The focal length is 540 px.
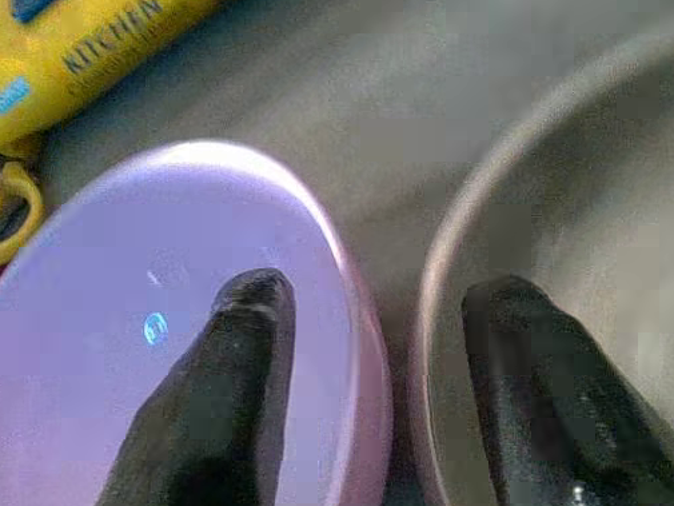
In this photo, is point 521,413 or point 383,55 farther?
point 383,55

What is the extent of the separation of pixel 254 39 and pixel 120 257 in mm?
144

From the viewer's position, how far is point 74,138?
320 millimetres

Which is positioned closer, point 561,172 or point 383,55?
point 561,172

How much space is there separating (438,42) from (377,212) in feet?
0.235

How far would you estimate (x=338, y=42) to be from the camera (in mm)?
232

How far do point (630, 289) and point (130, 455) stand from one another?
11.1cm

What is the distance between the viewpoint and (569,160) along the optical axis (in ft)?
0.417

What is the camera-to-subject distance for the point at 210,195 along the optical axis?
0.502 feet

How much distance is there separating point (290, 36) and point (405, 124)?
9.3 cm

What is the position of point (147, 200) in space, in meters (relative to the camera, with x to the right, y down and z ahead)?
(-0.058, -0.016, 0.161)

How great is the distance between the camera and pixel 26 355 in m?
0.176

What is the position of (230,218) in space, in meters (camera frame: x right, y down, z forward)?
(-0.031, -0.010, 0.153)

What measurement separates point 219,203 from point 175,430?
0.099 m

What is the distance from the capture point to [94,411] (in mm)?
172

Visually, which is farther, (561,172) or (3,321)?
(3,321)

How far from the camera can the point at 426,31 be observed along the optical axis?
206 mm

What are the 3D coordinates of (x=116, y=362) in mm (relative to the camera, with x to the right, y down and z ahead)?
(-74, 36, 176)

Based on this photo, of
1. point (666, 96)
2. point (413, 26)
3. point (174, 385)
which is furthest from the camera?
point (413, 26)

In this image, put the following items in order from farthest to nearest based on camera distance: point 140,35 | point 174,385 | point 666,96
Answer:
point 140,35
point 666,96
point 174,385

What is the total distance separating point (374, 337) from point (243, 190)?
5.9 cm

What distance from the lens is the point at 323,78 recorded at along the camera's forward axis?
8.89 inches

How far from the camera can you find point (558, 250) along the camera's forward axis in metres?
0.130
